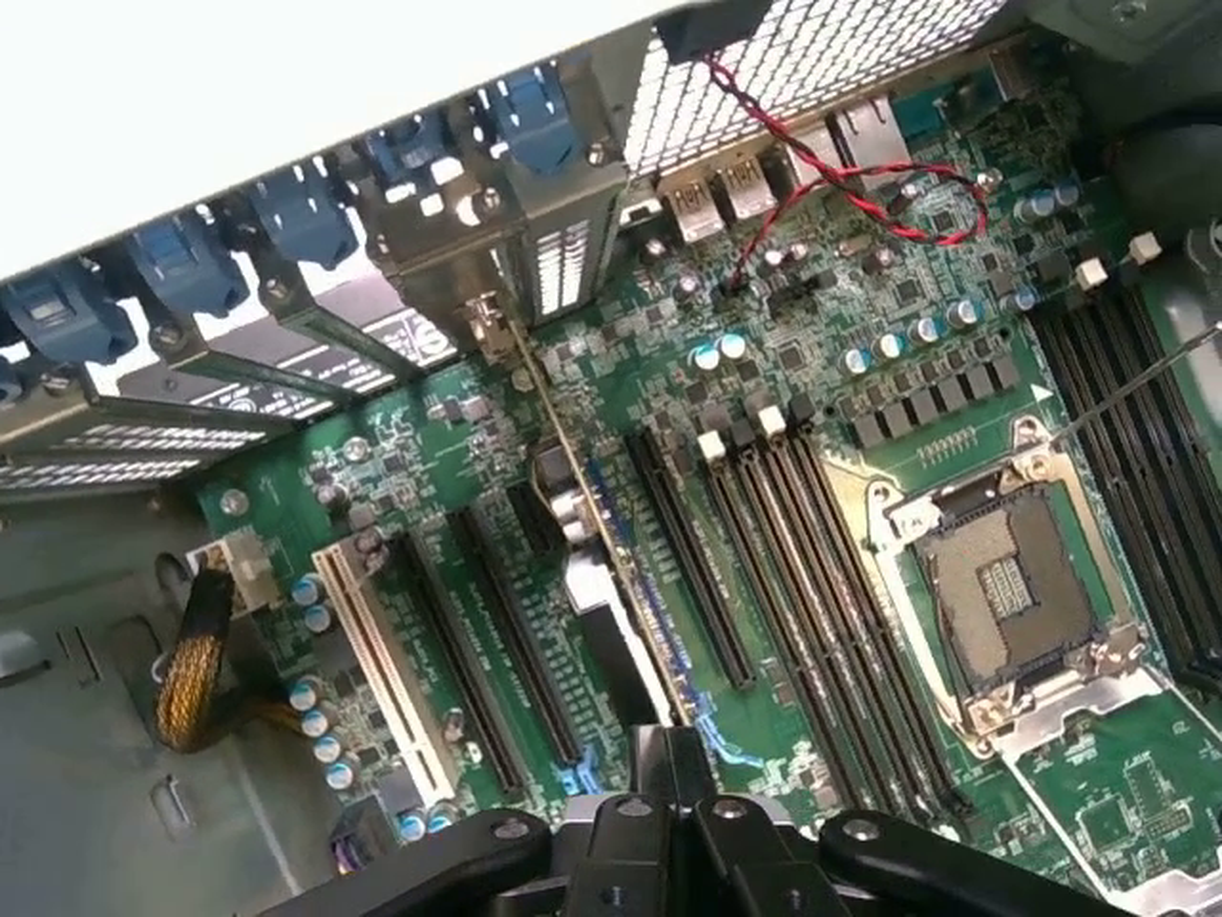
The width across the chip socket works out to 4.9 cm.
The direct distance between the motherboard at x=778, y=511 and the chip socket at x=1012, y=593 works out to 8.7 cm.
